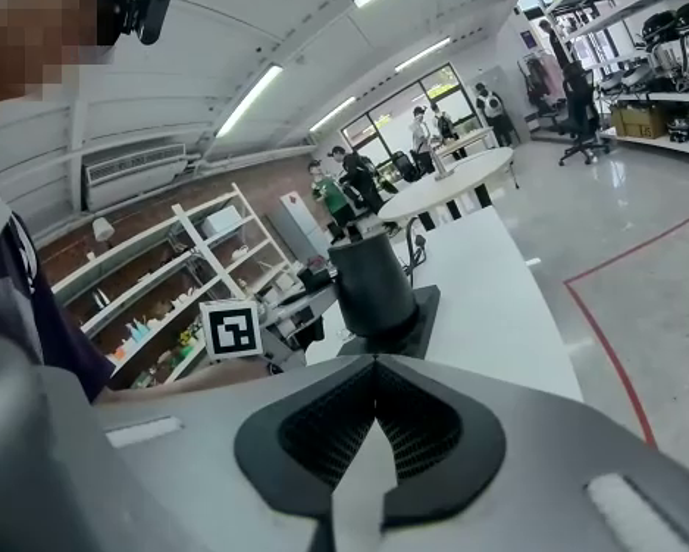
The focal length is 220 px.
| distance to pixel (567, 339) minus distance to the kettle located at (369, 281) | 1.4 feet |
| camera depth of pixel (241, 125) | 9.8 feet |
| pixel (241, 125) distance from the kettle located at (369, 281) | 13.0 feet |
| pixel (504, 156) distance to camera | 3.0 feet |
